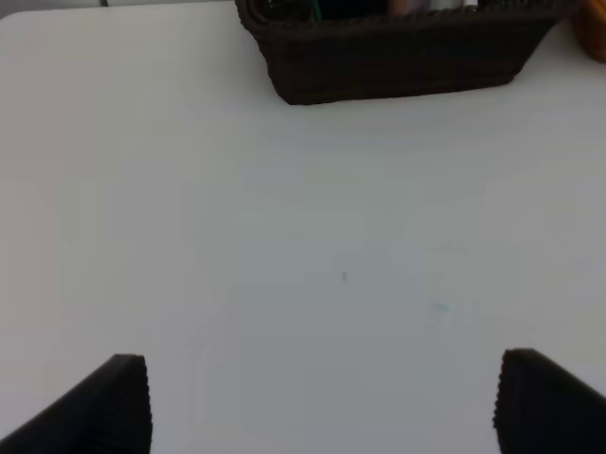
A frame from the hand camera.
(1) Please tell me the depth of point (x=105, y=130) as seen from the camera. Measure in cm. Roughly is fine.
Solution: 53cm
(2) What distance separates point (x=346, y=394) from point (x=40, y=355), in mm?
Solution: 215mm
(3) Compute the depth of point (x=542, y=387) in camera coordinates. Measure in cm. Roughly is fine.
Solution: 10cm
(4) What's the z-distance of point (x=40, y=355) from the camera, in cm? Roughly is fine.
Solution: 40cm
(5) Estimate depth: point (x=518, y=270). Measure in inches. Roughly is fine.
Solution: 18in
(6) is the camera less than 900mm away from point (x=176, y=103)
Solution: Yes
